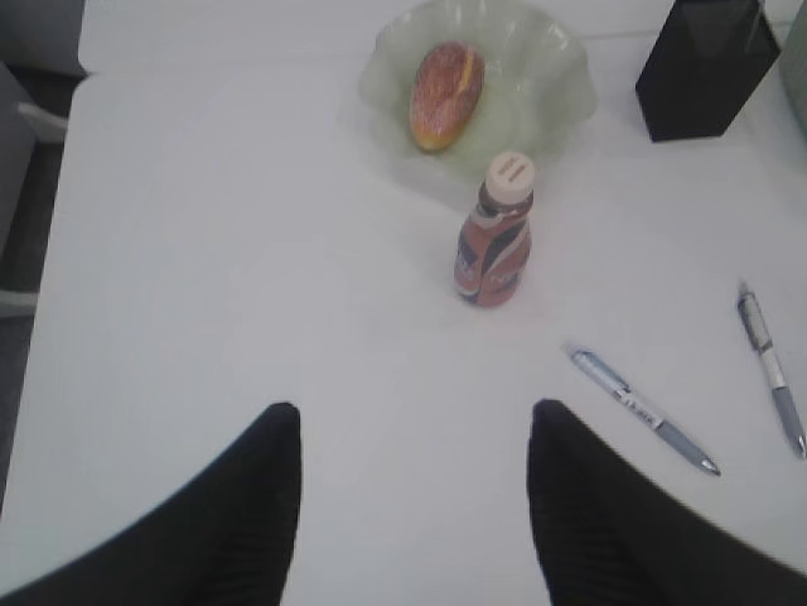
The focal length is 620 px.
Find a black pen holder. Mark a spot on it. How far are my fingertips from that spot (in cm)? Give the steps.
Where the fingertips would meet: pixel (416, 446), depth: about 12.0 cm
Black pen holder: pixel (715, 49), depth: about 52.4 cm
Ahead = object depth - fingertip depth = 52.4 - 12.0 = 40.4 cm
Right of the fingertips: about 25.8 cm
Down from the fingertips: about -22.6 cm
Total distance = sqrt(ahead^2 + right^2 + down^2) = sqrt(40.4^2 + 25.8^2 + (-22.6)^2) = 53.0 cm
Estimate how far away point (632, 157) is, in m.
0.605
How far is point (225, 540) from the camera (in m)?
0.076
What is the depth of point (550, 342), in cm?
52.8
